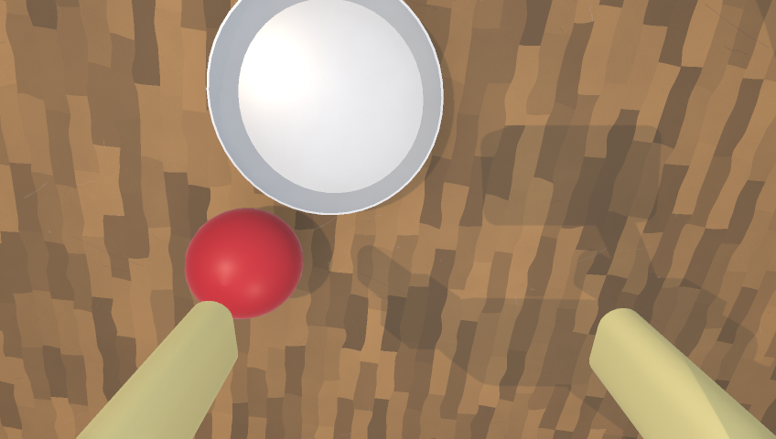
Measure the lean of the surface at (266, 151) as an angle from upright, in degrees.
90

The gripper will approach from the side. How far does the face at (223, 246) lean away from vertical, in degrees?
53

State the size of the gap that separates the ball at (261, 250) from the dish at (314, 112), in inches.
0.3

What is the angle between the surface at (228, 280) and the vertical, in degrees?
81

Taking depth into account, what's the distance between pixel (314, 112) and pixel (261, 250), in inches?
3.0

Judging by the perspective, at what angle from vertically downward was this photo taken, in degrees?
17

